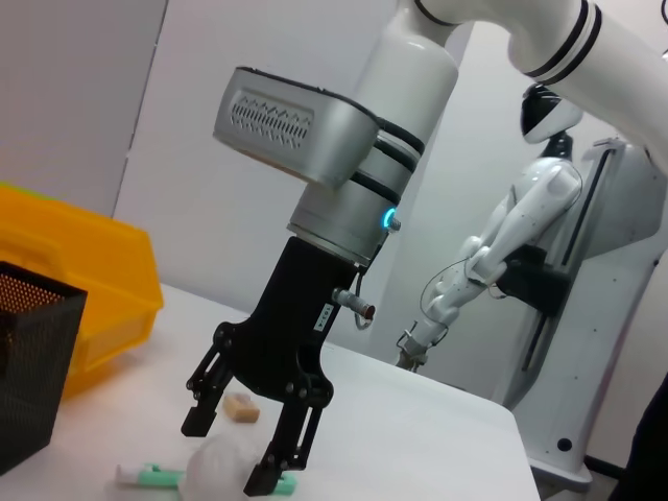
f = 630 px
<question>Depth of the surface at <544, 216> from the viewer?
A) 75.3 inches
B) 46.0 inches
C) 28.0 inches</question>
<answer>A</answer>
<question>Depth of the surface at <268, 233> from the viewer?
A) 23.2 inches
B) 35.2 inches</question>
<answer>B</answer>
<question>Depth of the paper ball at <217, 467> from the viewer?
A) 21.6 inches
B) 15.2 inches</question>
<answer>B</answer>
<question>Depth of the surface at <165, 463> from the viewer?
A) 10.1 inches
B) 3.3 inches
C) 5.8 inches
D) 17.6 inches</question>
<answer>D</answer>
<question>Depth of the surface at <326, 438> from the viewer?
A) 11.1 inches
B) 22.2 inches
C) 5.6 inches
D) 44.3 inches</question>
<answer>B</answer>
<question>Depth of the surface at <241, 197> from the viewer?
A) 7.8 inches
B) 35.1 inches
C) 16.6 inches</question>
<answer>B</answer>
